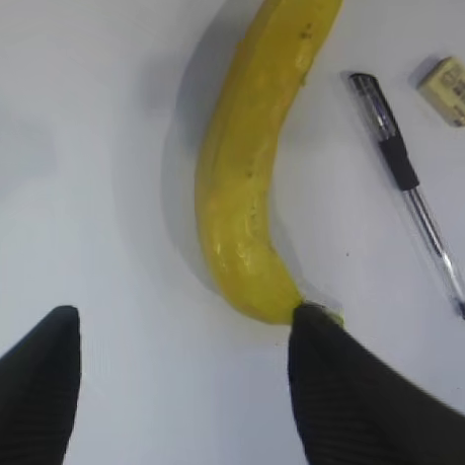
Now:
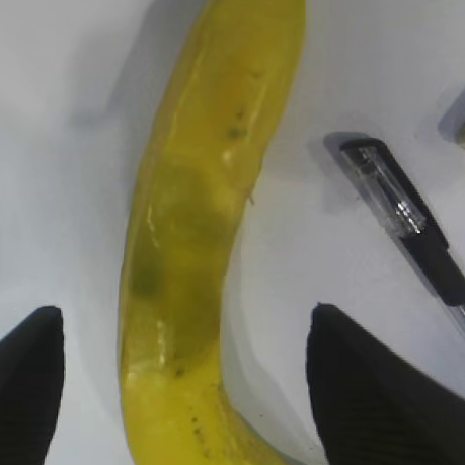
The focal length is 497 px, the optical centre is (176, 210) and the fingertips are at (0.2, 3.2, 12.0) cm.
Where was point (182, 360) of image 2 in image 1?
[253, 166]
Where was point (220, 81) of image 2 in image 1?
[299, 5]
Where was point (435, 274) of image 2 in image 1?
[395, 168]
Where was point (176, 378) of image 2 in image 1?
[247, 177]
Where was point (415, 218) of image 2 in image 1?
[389, 129]
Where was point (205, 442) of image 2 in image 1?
[256, 225]
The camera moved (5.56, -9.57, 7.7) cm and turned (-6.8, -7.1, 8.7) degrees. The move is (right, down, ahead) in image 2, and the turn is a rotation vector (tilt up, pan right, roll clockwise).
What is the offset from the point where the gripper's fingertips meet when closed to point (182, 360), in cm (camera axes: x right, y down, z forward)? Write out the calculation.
Match in image 1: (253, 166)
Lens distortion: small
With the camera's turn undone = (253, 166) rotated by (6.8, 7.1, -8.7) degrees = (307, 87)
Parallax in y = 87 - 360 = -273 px
Pixels from centre = 87 - 210 = -123 px
Depth = (focal length * move down - pixels from centre * move ahead) / parallax = (497 * (-9.57) - (-123) * 7.7) / (-273) = (-4756.29 - (-947.1)) / (-273) = -3809.19 / (-273) = 14.0 cm
Right of the camera = (x - centre x) * depth / focal length = (182 - 176) * 14.0 / 497 = 0.2 cm
Down from the camera = (y - centre y) * depth / focal length = (360 - 210) * 14.0 / 497 = 4.2 cm
Offset = (right, down, depth) - fingertips = (0.2, 4.2, 14.0) - (0.2, 3.2, 12.0) = (0.0, 1.0, 2.0) cm
Would the fingertips close on that exact spot? maybe
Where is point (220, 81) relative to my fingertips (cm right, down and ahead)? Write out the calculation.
Match in image 1: (299, 5)
Lens distortion: small
With the camera's turn undone = (299, 5) rotated by (6.8, 7.1, -8.7) degrees = (336, -100)
Parallax in y = -100 - 81 = -181 px
Pixels from centre = -100 - 210 = -310 px
Depth = (focal length * move down - pixels from centre * move ahead) / parallax = (497 * (-9.57) - (-310) * 7.7) / (-181) = (-4756.29 - (-2387)) / (-181) = -2369.29 / (-181) = 13.1 cm
Right of the camera = (x - centre x) * depth / focal length = (220 - 176) * 13.1 / 497 = 1.2 cm
Down from the camera = (y - centre y) * depth / focal length = (81 - 210) * 13.1 / 497 = -3.4 cm
Offset = (right, down, depth) - fingertips = (1.2, -3.4, 13.1) - (0.2, 3.2, 12.0) = (1.0, -6.6, 1.1) cm
Would the fingertips close on that exact spot? no
